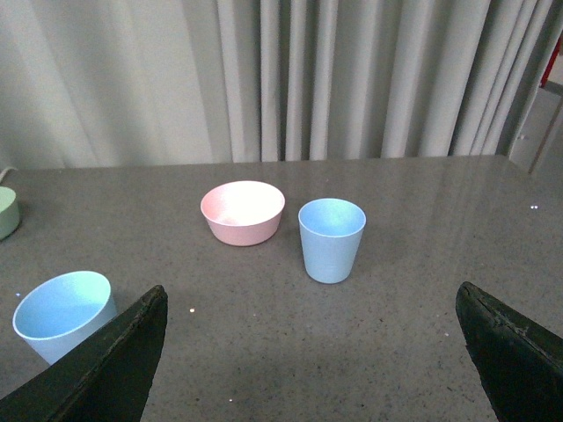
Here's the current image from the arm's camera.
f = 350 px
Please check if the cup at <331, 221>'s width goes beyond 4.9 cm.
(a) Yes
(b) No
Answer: (a) Yes
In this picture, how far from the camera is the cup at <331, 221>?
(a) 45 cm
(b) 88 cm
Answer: (a) 45 cm
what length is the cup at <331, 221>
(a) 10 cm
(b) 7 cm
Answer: (a) 10 cm
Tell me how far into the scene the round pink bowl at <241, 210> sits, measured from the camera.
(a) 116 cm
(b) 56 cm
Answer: (b) 56 cm
